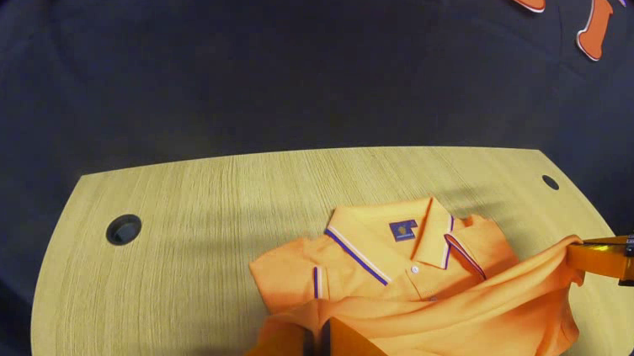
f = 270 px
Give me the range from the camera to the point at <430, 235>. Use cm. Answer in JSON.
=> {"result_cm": 30.4}
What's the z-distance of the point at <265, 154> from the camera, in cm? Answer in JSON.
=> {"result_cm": 42.8}
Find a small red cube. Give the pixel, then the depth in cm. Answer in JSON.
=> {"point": null, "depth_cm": null}
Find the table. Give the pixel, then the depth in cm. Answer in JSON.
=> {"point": [165, 276], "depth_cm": 23.4}
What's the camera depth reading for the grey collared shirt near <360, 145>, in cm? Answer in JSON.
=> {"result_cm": null}
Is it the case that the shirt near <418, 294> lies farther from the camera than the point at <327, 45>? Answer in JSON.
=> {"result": false}
